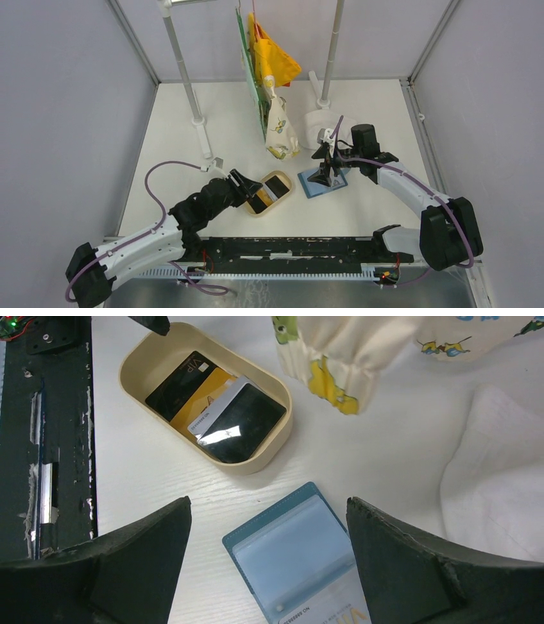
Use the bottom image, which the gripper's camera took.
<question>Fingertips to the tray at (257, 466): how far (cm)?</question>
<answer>12.1 centimeters</answer>
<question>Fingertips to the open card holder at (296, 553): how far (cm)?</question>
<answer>11.6 centimeters</answer>
